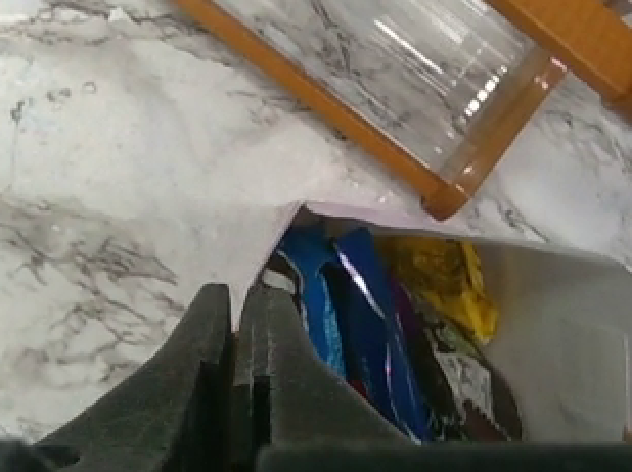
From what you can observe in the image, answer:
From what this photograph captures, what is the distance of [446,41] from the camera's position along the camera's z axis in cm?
39.4

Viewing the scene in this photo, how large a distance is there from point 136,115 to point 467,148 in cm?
15.9

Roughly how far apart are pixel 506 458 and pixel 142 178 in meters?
0.360

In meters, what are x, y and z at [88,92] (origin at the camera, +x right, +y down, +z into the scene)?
(-0.108, -0.068, 0.376)

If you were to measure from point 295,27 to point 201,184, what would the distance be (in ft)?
0.291

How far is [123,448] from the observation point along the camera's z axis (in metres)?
0.076

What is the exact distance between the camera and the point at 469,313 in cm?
29.8

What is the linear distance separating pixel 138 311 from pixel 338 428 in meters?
0.314

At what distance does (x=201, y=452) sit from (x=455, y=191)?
1.016 ft

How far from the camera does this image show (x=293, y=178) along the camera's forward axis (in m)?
0.390

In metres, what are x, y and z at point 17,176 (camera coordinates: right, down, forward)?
(-0.141, -0.028, 0.374)

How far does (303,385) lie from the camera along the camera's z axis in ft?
0.315

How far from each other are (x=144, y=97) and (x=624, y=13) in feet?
0.699

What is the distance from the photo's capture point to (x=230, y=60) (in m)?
0.383

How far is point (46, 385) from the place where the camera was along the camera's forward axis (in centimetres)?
38.0

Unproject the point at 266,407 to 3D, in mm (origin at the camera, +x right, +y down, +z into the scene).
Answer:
(-5, 19, 89)

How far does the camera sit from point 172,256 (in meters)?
0.385

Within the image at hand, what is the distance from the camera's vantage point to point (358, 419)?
0.282 ft
